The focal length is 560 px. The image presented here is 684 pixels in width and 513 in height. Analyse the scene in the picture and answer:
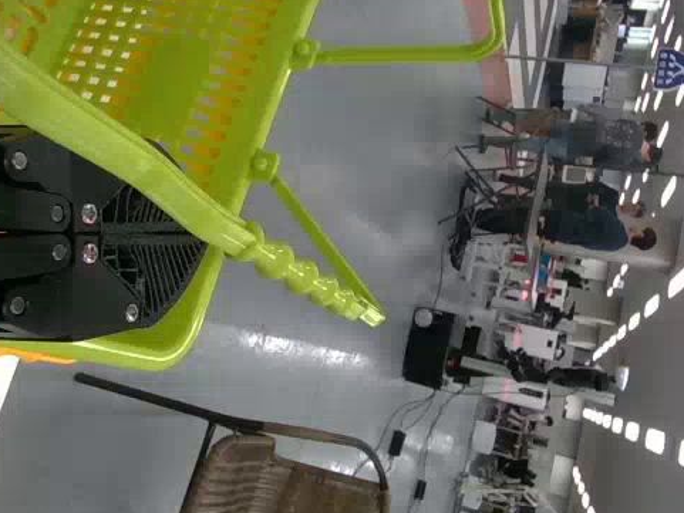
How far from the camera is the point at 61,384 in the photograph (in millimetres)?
1424

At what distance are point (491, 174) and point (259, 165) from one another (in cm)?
556.9

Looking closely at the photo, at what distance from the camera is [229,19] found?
381 mm

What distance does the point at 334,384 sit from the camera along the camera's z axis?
3.11m

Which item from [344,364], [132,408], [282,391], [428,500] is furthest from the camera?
[428,500]

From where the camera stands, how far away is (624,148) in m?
4.95

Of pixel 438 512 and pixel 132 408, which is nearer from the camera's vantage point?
pixel 132 408

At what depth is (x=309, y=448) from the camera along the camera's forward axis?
9.608 feet

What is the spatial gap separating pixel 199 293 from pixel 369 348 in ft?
10.62

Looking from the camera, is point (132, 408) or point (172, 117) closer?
point (172, 117)

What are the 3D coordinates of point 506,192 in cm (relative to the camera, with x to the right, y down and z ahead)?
(174.8, -68.0, 583.2)

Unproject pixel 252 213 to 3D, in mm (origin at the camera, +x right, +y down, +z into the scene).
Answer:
(-323, -156, 2053)

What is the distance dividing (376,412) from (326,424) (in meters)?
0.89

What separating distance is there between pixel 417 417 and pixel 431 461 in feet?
4.36

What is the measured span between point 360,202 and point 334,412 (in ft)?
3.91

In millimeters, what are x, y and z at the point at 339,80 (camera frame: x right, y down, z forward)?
(-12, -800, 2506)

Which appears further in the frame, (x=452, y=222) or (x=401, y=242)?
(x=452, y=222)

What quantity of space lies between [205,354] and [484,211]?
4071 millimetres

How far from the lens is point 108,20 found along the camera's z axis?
0.41 meters

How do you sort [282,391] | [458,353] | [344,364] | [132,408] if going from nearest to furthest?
[132,408] < [282,391] < [344,364] < [458,353]

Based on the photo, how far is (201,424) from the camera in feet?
6.57

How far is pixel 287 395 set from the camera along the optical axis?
258.9 centimetres

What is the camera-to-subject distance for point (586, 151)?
506.8cm
